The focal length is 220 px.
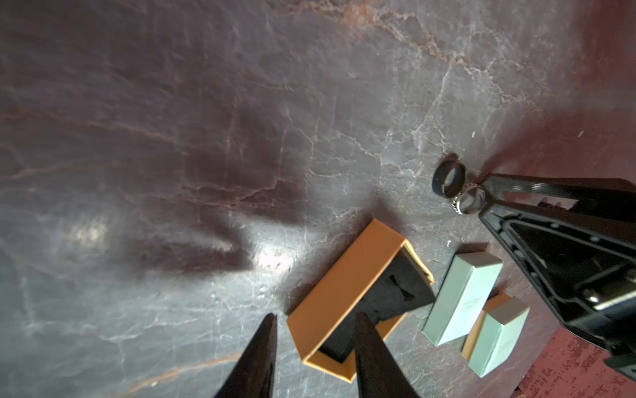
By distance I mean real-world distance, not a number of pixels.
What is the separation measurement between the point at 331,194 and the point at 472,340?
0.900 ft

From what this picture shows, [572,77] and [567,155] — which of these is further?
[567,155]

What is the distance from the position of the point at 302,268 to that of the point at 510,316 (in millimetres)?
253

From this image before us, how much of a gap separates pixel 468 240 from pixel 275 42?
20.5 cm

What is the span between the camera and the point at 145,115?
0.073m

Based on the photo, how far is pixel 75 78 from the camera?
0.064 m

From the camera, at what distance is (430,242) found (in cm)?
16.9

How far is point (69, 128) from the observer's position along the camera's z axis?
0.219ft

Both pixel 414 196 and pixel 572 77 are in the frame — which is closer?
pixel 414 196

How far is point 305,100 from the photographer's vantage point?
94 mm

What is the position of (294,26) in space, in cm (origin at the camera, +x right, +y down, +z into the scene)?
(-0.8, -6.0, 8.3)

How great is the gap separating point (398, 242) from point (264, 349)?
0.240ft

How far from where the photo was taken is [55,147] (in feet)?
0.219

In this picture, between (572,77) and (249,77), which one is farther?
(572,77)

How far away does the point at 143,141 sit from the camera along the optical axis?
0.075 metres

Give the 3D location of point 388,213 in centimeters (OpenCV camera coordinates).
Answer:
(4.5, 0.9, 13.8)

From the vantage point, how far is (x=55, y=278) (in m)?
0.077

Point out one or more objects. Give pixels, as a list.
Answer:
- paler patterned ring [469, 200]
- plain black ring [447, 177]
